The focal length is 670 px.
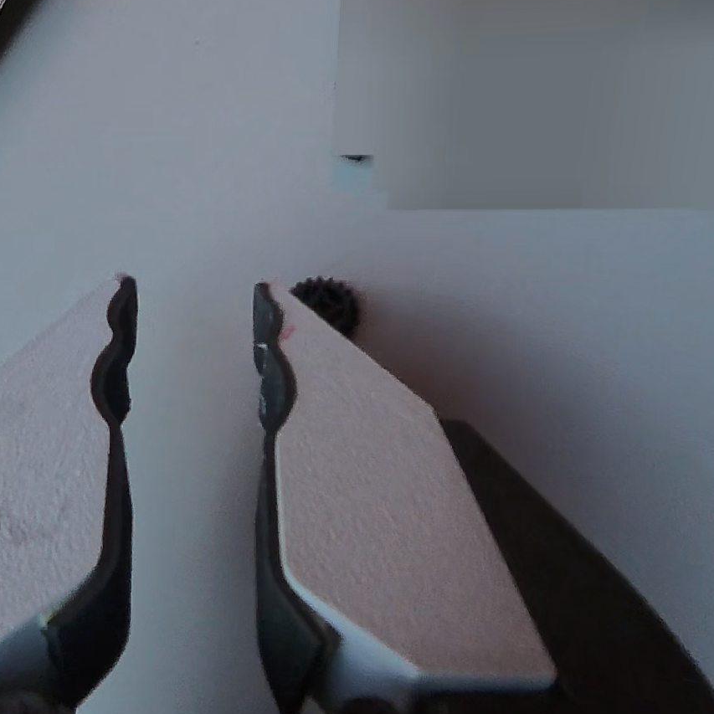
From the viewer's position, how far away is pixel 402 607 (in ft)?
0.239

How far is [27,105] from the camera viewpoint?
0.210 metres

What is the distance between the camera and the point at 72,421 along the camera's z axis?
0.282 feet

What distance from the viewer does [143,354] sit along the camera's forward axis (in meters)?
0.181

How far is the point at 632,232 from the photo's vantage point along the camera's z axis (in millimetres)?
225

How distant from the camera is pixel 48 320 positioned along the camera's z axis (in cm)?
18.0

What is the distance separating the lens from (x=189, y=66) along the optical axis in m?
0.227

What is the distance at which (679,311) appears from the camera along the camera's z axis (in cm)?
21.6

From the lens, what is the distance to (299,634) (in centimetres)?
7.1

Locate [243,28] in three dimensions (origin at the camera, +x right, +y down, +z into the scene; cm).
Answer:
(-4.4, -11.8, 23.8)
